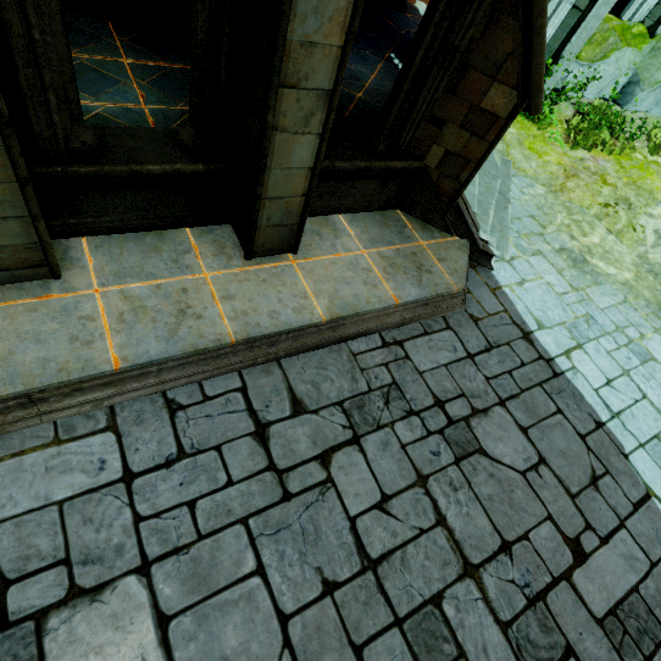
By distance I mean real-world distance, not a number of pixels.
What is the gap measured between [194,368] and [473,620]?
351cm

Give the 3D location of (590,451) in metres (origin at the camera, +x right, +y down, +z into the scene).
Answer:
(3.33, 1.56, 5.18)

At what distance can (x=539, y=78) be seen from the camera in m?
4.65

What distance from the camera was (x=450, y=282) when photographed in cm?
574

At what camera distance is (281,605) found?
10.3ft

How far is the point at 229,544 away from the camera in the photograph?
10.7 feet

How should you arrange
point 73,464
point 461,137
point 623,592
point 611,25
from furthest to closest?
point 611,25, point 461,137, point 623,592, point 73,464

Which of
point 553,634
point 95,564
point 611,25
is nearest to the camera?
point 95,564

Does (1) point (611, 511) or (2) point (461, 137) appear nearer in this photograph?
(1) point (611, 511)

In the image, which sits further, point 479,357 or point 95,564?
point 479,357

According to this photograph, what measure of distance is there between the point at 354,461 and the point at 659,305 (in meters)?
7.49

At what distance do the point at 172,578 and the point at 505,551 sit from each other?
3.20 metres

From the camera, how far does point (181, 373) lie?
3.87 metres

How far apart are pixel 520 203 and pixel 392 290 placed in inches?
200

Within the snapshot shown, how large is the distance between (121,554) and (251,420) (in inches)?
60.0

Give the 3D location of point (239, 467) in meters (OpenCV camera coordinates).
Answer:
(-0.86, 1.29, 3.62)

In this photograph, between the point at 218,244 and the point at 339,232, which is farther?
the point at 339,232

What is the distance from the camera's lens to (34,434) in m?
3.22

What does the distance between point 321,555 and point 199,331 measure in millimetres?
2412

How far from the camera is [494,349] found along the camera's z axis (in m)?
5.67

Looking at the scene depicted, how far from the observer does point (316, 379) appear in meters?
4.44

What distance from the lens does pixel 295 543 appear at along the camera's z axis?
3427mm

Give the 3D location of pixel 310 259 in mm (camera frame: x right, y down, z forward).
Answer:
(-275, -931, 5080)
